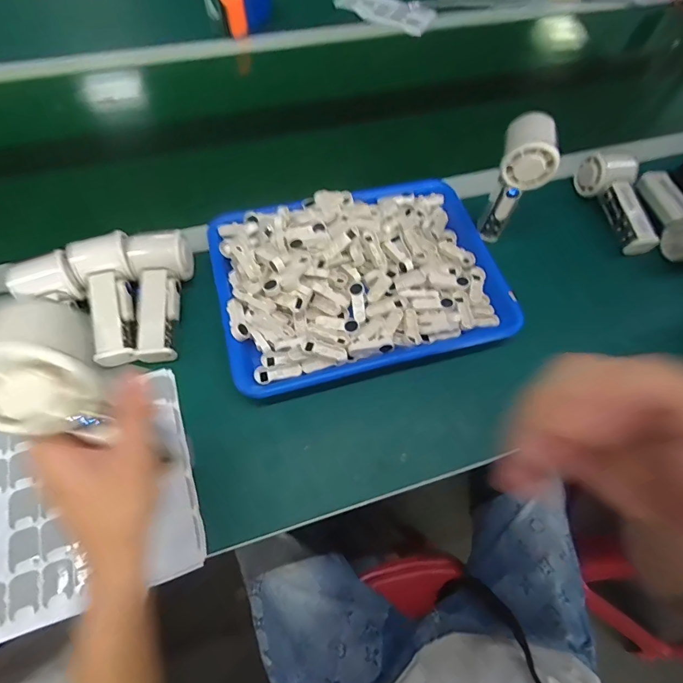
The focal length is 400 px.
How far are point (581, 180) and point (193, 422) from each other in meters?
0.619

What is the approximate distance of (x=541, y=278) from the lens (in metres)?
0.727

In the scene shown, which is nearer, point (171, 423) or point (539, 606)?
point (171, 423)

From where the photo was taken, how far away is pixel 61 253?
440 mm

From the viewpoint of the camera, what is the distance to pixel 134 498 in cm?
24.9

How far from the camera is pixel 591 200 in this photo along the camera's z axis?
22.77 inches

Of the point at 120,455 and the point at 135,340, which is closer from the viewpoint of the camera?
the point at 120,455

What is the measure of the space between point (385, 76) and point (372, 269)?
2.070 ft

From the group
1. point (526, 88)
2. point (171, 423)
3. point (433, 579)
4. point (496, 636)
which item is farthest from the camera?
point (526, 88)

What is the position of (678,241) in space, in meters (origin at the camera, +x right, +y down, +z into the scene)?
(0.458, -0.136, 0.547)

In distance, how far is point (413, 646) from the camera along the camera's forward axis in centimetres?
47.4

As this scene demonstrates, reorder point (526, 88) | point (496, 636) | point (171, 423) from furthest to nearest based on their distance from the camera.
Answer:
point (526, 88) → point (496, 636) → point (171, 423)

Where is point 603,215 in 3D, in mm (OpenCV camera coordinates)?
(367, -176, 565)

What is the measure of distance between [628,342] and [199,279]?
2.343 ft

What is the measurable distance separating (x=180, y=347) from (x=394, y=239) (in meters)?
0.284

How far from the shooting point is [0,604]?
33.9cm

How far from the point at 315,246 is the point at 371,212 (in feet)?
0.298

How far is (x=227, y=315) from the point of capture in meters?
0.447

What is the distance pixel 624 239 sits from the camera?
0.550 meters

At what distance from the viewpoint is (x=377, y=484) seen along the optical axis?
15.56 inches

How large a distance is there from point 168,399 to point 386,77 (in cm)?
83.6

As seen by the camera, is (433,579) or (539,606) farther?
(433,579)

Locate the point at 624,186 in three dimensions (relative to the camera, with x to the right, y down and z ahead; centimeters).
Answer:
(38.3, -20.9, 54.4)
